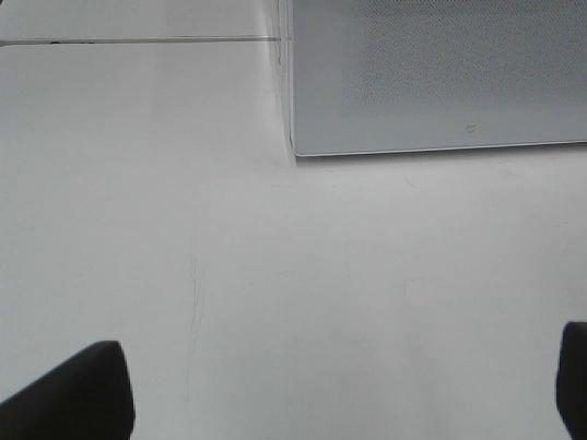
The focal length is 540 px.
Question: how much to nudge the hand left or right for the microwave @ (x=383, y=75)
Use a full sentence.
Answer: I need to move sideways to line up with the microwave, and the move is 36 millimetres right.

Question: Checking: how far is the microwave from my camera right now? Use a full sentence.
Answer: Along the camera's viewing axis, the microwave is 470 millimetres out.

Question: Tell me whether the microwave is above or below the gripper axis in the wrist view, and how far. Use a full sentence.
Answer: In the gripper frame, the vertical correction needed to align with the microwave is 38 millimetres up.

